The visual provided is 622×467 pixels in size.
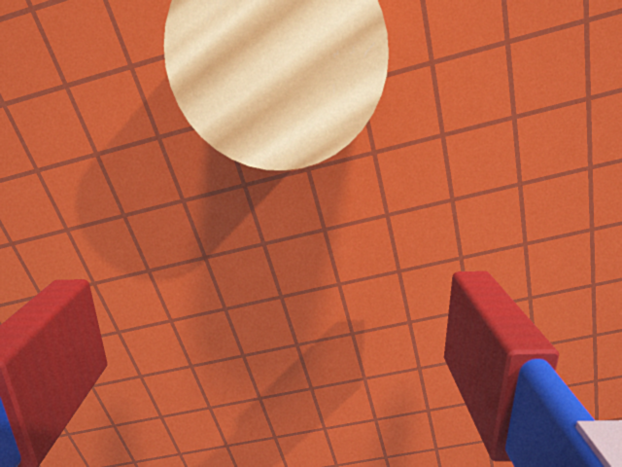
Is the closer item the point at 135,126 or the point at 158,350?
the point at 135,126

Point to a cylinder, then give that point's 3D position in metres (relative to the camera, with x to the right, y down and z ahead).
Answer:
(276, 75), at (-0.006, -0.027, 0.074)

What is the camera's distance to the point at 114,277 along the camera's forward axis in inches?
5.17

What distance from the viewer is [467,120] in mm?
111

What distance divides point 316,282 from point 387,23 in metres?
0.072

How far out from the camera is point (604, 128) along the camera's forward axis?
0.111 m

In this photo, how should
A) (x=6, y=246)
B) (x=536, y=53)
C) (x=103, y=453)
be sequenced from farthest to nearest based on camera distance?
(x=103, y=453) → (x=6, y=246) → (x=536, y=53)

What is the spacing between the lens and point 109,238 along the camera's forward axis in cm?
12.6

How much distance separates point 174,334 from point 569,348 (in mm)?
125

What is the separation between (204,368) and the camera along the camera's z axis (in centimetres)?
14.3

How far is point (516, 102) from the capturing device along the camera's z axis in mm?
109

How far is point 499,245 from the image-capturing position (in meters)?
0.124

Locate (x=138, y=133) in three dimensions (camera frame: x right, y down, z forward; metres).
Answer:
(-0.046, -0.026, 0.115)

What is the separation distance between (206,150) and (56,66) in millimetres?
42

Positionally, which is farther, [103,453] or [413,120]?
[103,453]

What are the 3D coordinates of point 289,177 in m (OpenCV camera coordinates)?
(-0.006, -0.015, 0.118)

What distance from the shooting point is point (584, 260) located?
12.5 cm

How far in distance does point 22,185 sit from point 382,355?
11.7cm
